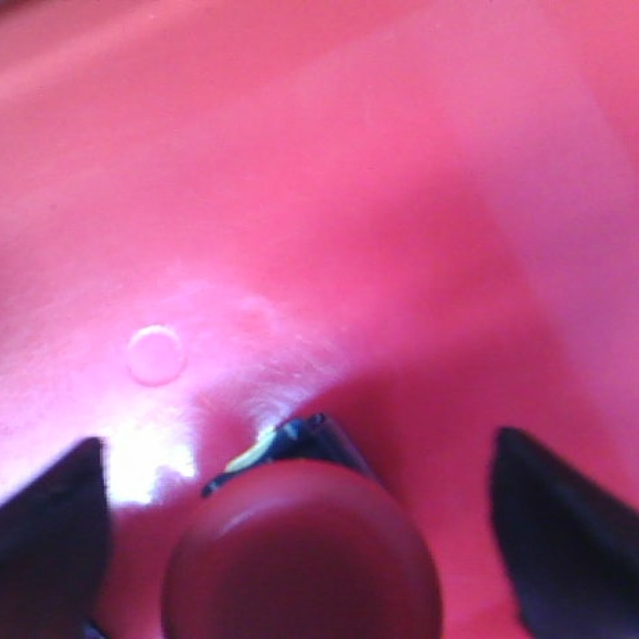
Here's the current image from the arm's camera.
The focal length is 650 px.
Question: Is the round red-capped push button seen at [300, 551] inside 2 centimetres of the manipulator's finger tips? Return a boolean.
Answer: false

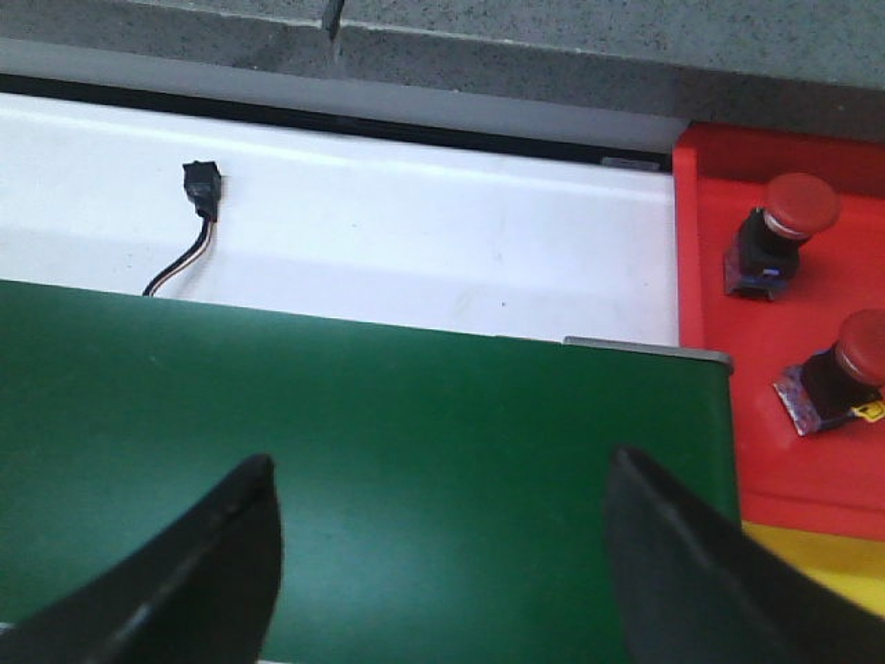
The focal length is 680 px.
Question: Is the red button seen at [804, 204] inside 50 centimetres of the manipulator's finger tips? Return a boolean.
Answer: true

